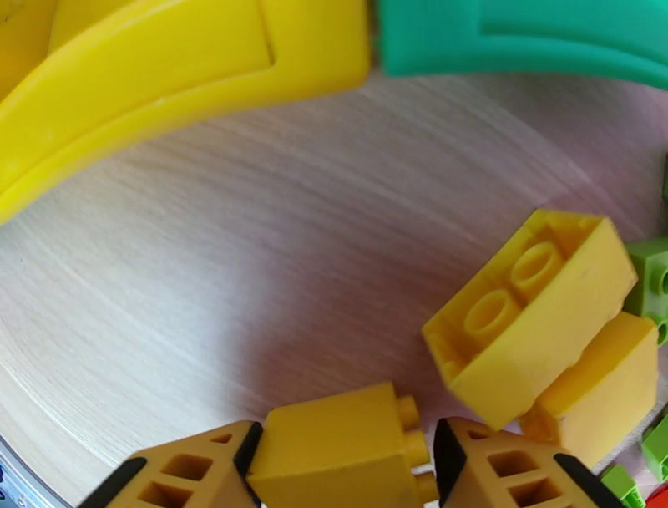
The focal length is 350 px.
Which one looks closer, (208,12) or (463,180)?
(208,12)

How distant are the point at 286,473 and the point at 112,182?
0.310ft

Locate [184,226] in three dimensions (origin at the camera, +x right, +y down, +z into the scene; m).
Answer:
(-0.044, -0.010, 0.089)

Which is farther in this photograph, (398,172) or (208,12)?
(398,172)

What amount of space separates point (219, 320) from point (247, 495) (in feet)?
0.161

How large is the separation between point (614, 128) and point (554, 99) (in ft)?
0.087

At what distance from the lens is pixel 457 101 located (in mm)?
81

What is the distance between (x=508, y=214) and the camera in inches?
3.38

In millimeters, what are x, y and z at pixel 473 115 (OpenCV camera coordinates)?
(34, -38, 81)

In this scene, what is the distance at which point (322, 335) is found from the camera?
9.4 cm

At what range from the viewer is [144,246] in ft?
0.297

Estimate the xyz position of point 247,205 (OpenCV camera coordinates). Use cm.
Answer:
(-2.5, -1.5, 8.8)

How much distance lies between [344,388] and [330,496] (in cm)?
3.4

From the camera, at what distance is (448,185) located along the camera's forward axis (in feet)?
0.279

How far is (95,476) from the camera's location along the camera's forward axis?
11.5 cm

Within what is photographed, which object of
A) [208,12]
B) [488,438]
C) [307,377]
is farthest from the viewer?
[307,377]

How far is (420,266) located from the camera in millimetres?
89

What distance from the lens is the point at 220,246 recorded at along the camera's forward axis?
90mm

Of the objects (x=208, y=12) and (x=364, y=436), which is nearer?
(x=208, y=12)

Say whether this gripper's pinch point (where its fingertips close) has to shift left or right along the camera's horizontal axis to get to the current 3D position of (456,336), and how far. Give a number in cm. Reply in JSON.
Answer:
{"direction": "right", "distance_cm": 2.4}

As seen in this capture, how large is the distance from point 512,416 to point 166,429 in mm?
111

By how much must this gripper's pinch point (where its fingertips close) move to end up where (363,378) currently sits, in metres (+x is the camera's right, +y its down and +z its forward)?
(0.003, -0.016, 0.006)

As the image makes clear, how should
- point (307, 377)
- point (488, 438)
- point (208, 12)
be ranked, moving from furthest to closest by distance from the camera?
point (307, 377), point (488, 438), point (208, 12)

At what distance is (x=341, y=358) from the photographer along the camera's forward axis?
0.095m

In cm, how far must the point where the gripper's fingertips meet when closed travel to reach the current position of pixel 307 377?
2.2

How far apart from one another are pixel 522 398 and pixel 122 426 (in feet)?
0.451
